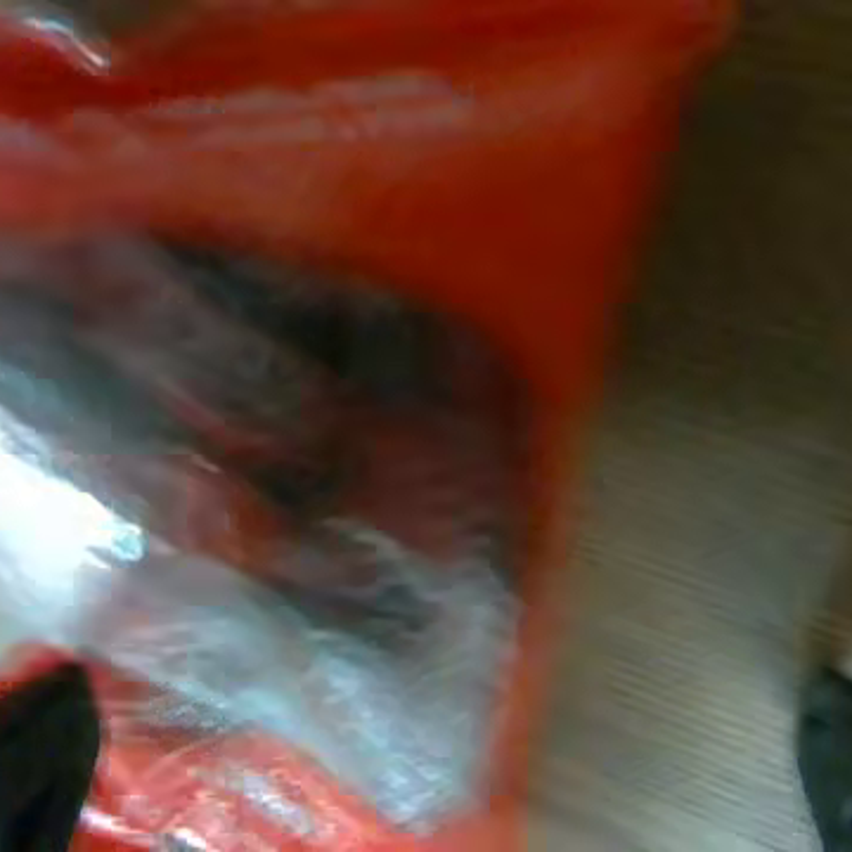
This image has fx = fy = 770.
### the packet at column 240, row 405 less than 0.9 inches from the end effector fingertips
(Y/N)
N

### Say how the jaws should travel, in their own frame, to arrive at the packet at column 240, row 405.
left: 1.2 inches; up: 1.0 inches; forward: 1.3 inches

